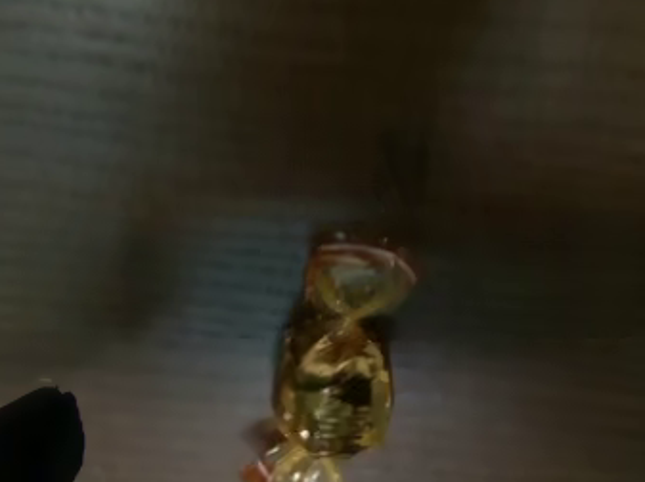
From the lens, the candy at column 330, row 379 is about 10 cm away.
